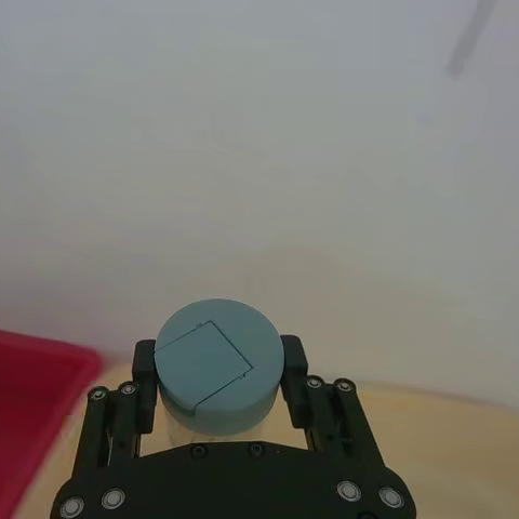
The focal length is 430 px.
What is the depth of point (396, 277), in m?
0.286
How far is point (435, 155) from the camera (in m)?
0.246
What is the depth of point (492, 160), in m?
0.241
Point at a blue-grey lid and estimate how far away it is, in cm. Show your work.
Pixel: (217, 363)
Opposite edges: (218, 298), (218, 434)
Apparent size = 434 - 298 = 136 px
Actual size: about 5.1 cm
Distance = focal length * actual size / apparent size = 430 * 5.1 / 136 = 16.1 cm
